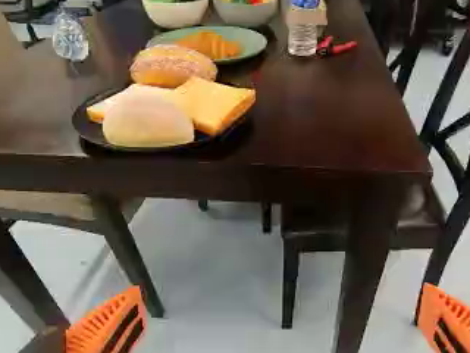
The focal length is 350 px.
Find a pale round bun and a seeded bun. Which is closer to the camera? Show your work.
Pale round bun: pixel (150, 119), depth ~ 41.4 cm
Seeded bun: pixel (174, 65), depth ~ 53.9 cm
Compare the depths: 41.4 < 53.9
Answer: pale round bun
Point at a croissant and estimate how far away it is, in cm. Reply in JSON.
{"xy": [212, 44], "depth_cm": 69.4}
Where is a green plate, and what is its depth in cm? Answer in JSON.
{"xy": [256, 38], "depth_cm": 78.6}
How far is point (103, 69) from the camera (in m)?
0.676
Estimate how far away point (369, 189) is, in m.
0.446
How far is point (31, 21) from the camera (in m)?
2.637
